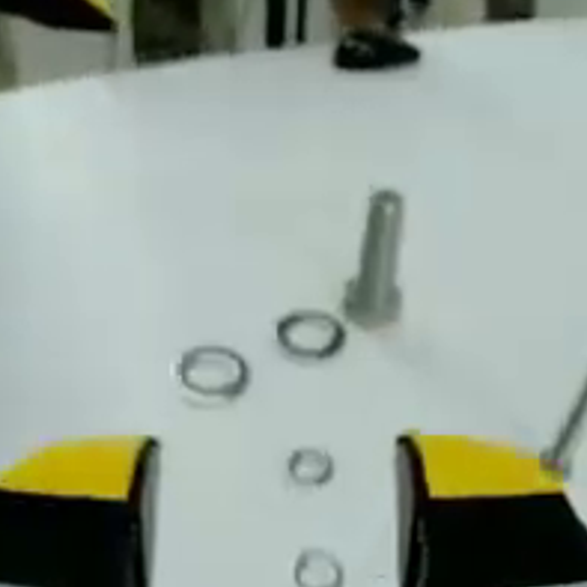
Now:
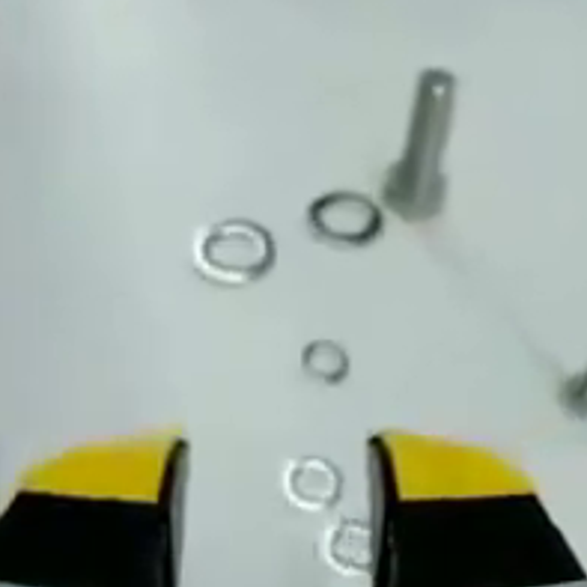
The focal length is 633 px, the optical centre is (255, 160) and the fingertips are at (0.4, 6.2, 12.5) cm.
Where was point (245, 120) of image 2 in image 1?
[204, 249]
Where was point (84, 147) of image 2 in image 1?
[52, 283]
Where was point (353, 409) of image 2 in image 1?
[341, 508]
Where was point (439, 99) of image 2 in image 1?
[389, 217]
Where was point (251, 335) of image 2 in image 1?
[235, 449]
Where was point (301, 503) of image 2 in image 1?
out of view
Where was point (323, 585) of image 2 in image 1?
out of view
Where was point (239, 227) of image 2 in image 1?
[211, 354]
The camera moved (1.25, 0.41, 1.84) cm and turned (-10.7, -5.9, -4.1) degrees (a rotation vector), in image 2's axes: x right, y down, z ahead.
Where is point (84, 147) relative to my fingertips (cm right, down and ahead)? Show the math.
Same point in image 1: (52, 283)
Lens distortion: too large to triangulate
Estimated depth ~ 32.7 cm
Right of the camera ~ -9.1 cm
Down from the camera ~ -0.7 cm
From the fingertips = (right, down, depth) - fingertips = (-9.1, -0.7, 32.7) - (0.4, 6.2, 12.5) = (-9.5, -6.9, 20.2) cm
Between the fingers? no
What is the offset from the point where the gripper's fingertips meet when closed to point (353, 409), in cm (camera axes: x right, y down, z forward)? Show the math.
Same point in image 1: (341, 508)
Lens distortion: too large to triangulate
Estimated depth ~ 20.6 cm
Right of the camera ~ 3.4 cm
Down from the camera ~ 8.7 cm
From the fingertips = (right, down, depth) - fingertips = (3.4, 8.7, 20.6) - (0.4, 6.2, 12.5) = (3.0, 2.5, 8.1) cm
Between the fingers? no
